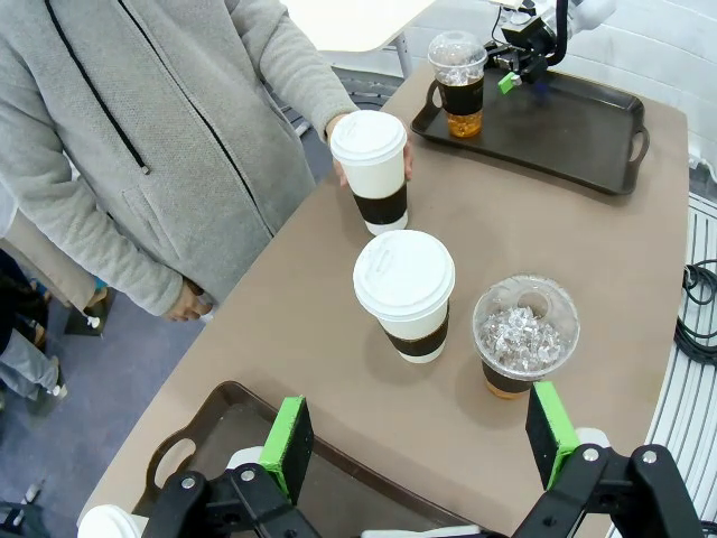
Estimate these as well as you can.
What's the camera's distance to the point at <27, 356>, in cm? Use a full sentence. In camera coordinates, the point at <27, 356> has a depth of 146.4 cm.
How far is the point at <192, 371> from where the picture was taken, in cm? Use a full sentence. Looking through the camera, the point at <192, 371> is about 53.7 cm away.
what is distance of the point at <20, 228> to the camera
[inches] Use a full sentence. The point at <20, 228> has a depth from the camera of 52.7 in.
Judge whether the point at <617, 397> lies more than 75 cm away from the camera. no
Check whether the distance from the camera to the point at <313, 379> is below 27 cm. no
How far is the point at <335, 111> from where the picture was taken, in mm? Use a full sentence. The point at <335, 111> lies at roughly 556 mm from the camera.
